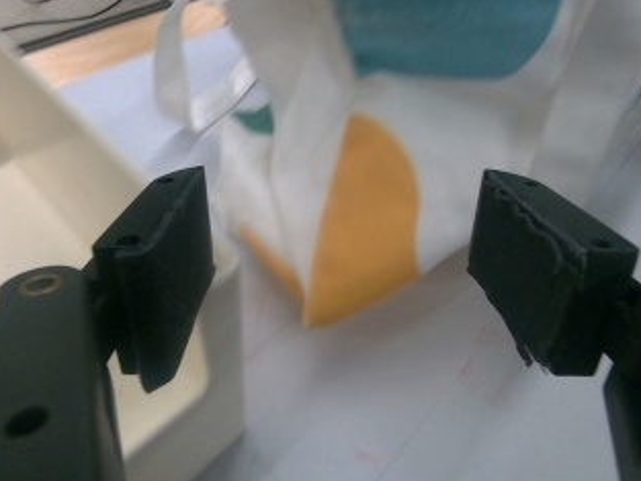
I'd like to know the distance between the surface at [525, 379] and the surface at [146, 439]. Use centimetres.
The distance of the surface at [525, 379] from the surface at [146, 439] is about 21.5 centimetres.
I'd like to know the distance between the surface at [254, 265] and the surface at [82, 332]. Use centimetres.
The distance of the surface at [254, 265] from the surface at [82, 332] is about 22.8 centimetres.
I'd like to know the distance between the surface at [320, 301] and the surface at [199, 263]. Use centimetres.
The distance of the surface at [320, 301] from the surface at [199, 263] is about 12.0 centimetres.
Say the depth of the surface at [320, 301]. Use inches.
From the viewpoint of this photo, the surface at [320, 301] is 8.6 inches away.
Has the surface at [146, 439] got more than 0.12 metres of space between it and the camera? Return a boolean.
true
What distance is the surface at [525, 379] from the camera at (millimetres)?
The range from the camera to the surface at [525, 379] is 264 millimetres.
